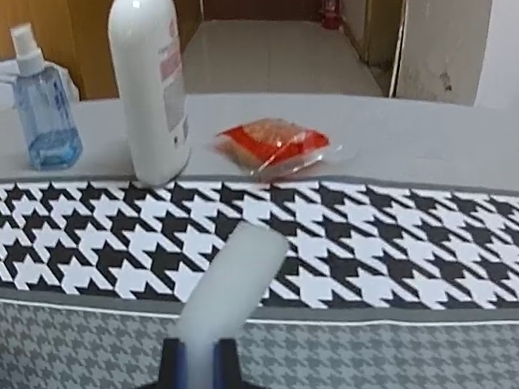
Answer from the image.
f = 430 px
closer to camera: the pale foam stick or the red-wrapped bread packet?
The pale foam stick
How wide must the gripper open to fit around the red-wrapped bread packet?
7.2 cm
